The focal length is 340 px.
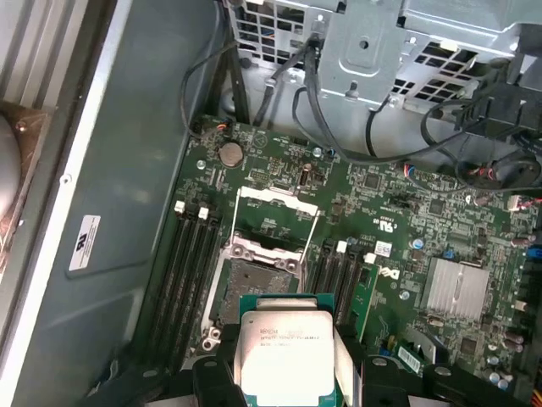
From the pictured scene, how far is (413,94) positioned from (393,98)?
1.7 cm

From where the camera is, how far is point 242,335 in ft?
0.49

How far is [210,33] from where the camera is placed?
0.29 metres

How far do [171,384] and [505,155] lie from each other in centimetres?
29.8

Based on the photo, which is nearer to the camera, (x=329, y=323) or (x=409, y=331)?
(x=329, y=323)

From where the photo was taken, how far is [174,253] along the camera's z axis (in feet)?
0.93

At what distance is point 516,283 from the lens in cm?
27.7

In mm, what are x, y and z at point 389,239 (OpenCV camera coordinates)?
(101, 27, 283)

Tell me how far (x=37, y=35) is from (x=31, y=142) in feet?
0.38

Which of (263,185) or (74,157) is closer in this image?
(74,157)

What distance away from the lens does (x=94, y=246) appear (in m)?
0.19

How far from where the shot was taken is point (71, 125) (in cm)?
14.3

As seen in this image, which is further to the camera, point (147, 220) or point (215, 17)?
point (215, 17)

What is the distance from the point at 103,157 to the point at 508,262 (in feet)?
1.03

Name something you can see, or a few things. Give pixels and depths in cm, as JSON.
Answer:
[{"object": "cpu cover", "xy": [275, 197], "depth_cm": 28.8}]

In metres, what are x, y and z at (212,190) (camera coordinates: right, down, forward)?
(-0.049, -0.015, 0.291)

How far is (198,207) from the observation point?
10.87 inches

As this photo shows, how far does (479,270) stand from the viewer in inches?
10.70
